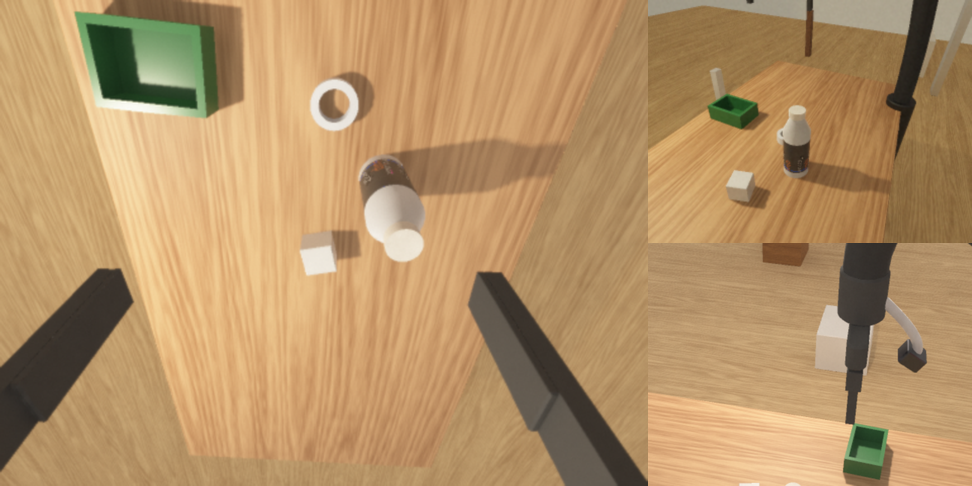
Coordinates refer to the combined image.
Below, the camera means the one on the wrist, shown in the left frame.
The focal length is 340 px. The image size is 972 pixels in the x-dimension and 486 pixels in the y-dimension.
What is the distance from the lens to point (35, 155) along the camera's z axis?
119.0 centimetres

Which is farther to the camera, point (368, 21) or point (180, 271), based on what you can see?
point (180, 271)

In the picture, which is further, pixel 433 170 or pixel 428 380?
pixel 428 380

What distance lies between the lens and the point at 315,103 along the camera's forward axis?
1.113ft

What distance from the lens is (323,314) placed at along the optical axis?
51.3 centimetres

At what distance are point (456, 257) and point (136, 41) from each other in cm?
43.3

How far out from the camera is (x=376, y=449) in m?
0.704

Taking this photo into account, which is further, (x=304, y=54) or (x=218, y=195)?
(x=218, y=195)

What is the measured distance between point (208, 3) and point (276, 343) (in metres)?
0.448

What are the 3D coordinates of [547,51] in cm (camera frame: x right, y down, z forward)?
(21.4, -18.4, 32.7)

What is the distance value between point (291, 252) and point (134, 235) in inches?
8.13

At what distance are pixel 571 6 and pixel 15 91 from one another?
145.2 cm

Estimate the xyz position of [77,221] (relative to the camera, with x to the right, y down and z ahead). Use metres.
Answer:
(-0.954, -0.086, 1.324)

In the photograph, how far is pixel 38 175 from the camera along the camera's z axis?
4.033 feet

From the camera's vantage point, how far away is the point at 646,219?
1.257 metres

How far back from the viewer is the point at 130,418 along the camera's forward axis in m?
2.020

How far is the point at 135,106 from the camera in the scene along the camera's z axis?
12.79 inches
